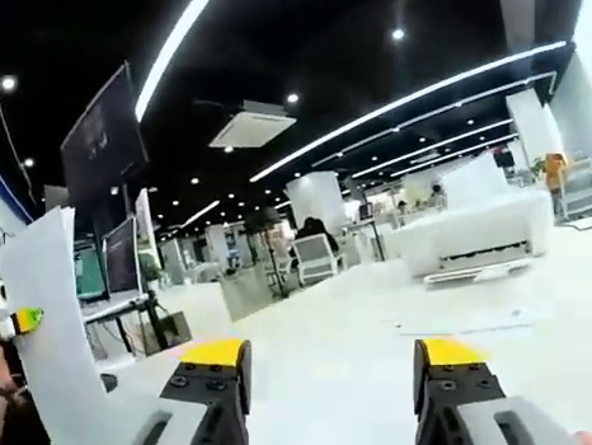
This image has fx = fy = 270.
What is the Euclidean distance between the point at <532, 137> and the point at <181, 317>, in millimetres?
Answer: 6101 mm.
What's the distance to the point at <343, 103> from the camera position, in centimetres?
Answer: 375.3 cm.
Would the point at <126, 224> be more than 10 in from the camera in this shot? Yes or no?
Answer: Yes.
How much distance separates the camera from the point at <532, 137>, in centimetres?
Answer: 344.5 cm.
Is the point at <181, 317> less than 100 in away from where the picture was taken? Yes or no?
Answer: Yes.
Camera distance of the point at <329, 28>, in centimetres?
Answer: 218.2 cm.
